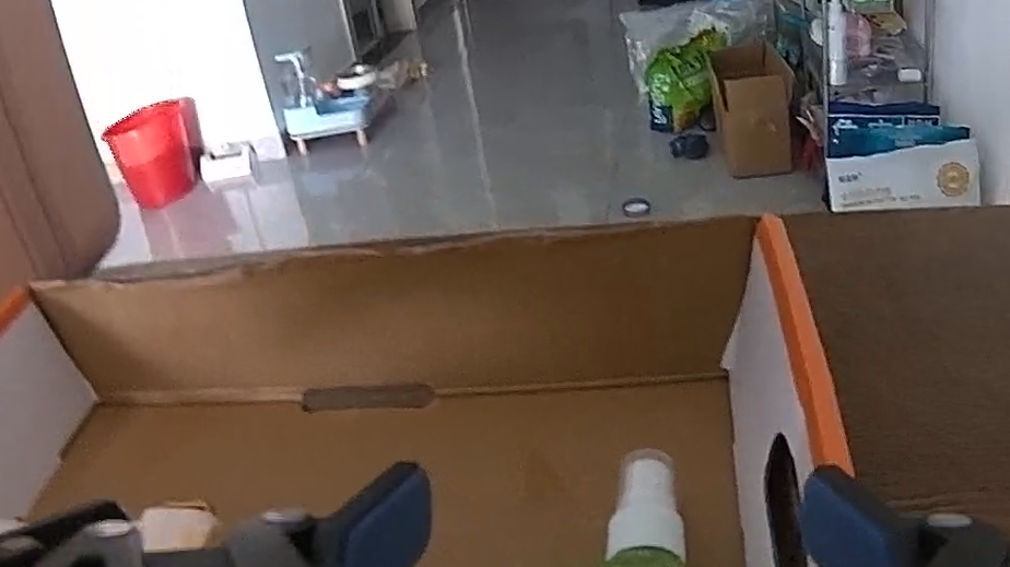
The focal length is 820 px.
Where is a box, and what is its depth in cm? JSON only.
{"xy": [753, 151], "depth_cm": 212.6}
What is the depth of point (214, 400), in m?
0.34
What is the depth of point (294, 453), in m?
0.31
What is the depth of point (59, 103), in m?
0.38
